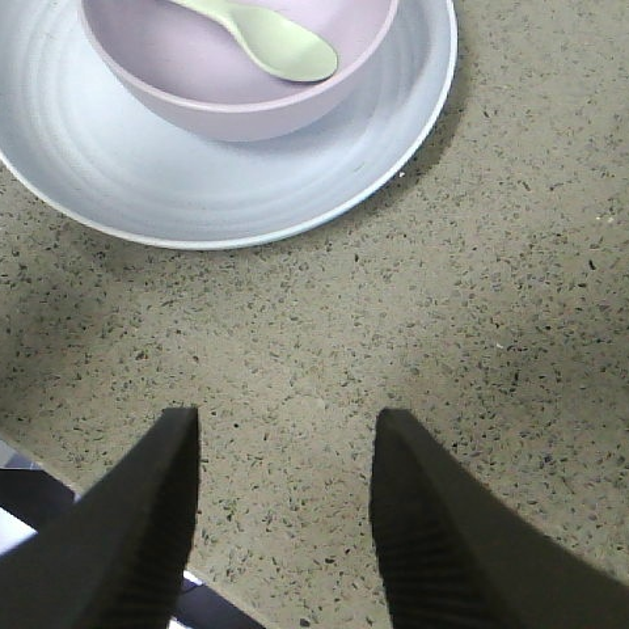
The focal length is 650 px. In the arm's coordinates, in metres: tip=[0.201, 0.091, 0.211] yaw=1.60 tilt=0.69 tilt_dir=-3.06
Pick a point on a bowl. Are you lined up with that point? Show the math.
Bowl: at (176, 59)
Going straight down, the gripper lands at: (301, 486)
Gap right in the picture: about -0.061 m
Gap up in the picture: about 0.200 m
Picture right, in the arm's axes = (cos(yaw), sin(yaw)) = (cos(1.60), sin(1.60)) = (-0.029, 1.000)
Picture up, in the arm's axes = (-sin(yaw), cos(yaw)) = (-1.000, -0.029)
Move = gap right * picture right + gap up * picture up = -0.061 * (-0.029, 1.000) + 0.200 * (-1.000, -0.029) = (-0.198, -0.067) m
Target = tip + move = (0.201, 0.091) + (-0.198, -0.067) = (0.003, 0.024) m
Length of the move = sqrt((-0.198)^2 + (-0.067)^2) = 0.209 m
Lined up (within 0.02 m)? 0.209 >= 0.02, so no
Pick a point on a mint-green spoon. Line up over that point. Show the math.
Mint-green spoon: at (292, 53)
Going straight down, the gripper lands at: (301, 486)
Gap right in the picture: about -0.004 m
Gap up in the picture: about 0.203 m
Picture right, in the arm's axes = (cos(yaw), sin(yaw)) = (cos(1.60), sin(1.60)) = (-0.029, 1.000)
Picture up, in the arm's axes = (-sin(yaw), cos(yaw)) = (-1.000, -0.029)
Move = gap right * picture right + gap up * picture up = -0.004 * (-0.029, 1.000) + 0.203 * (-1.000, -0.029) = (-0.203, -0.010) m
Target = tip + move = (0.201, 0.091) + (-0.203, -0.010) = (-0.002, 0.081) m
Length of the move = sqrt((-0.203)^2 + (-0.010)^2) = 0.203 m
Lined up before the move (within 0.02 m)? 0.203 >= 0.02, so no
